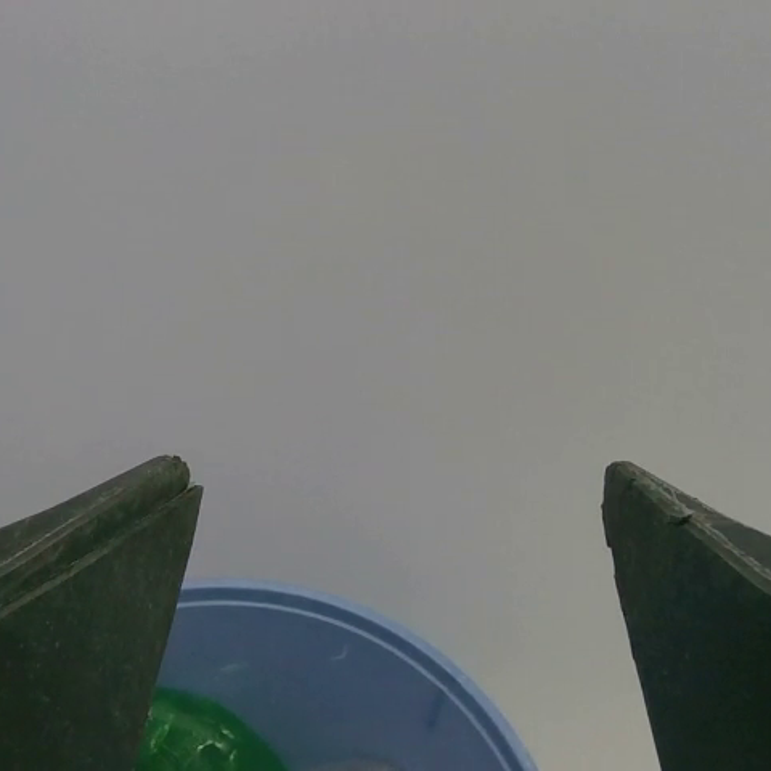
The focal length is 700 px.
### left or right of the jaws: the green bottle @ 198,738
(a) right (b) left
(b)

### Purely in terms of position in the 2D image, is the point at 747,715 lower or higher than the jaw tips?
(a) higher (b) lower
(b)

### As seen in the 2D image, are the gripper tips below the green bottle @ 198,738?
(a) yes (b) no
(b)

